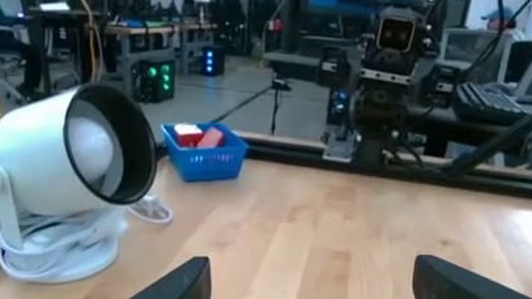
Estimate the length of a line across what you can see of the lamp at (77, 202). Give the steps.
True size ≈ 17.2 cm
Edge pixels: (31, 103), (107, 266)
Size in pixels = √((107 − 31)² + (266 − 103)²) = 180 px
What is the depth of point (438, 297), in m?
0.093
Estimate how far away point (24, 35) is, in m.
4.031
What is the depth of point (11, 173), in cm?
34.5
